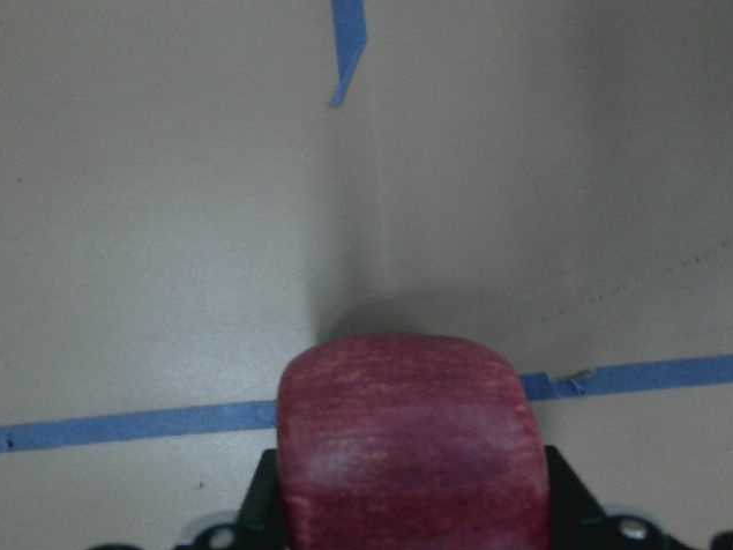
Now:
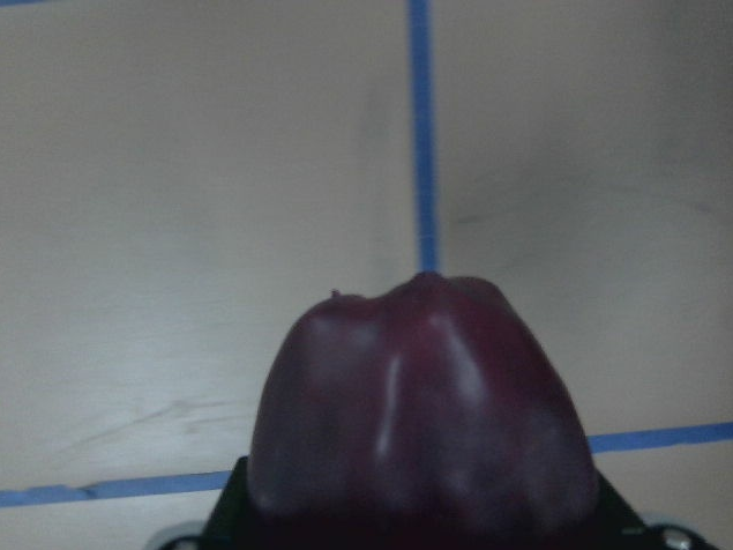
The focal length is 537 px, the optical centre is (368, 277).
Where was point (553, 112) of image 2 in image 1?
out of view
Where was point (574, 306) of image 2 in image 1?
out of view
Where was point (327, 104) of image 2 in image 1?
out of view
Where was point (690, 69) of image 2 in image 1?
out of view
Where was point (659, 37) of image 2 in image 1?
out of view
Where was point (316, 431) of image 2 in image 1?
out of view
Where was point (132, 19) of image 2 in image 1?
out of view
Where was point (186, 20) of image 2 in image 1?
out of view
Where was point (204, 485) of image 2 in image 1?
out of view
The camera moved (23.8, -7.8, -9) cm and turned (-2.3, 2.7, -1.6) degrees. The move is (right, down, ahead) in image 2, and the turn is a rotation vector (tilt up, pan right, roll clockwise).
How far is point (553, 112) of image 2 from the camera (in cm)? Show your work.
Same point in image 1: out of view, so can't triangulate
Estimated depth: about 24.6 cm
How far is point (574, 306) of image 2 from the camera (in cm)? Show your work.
Same point in image 1: out of view, so can't triangulate
Estimated depth: about 26.3 cm
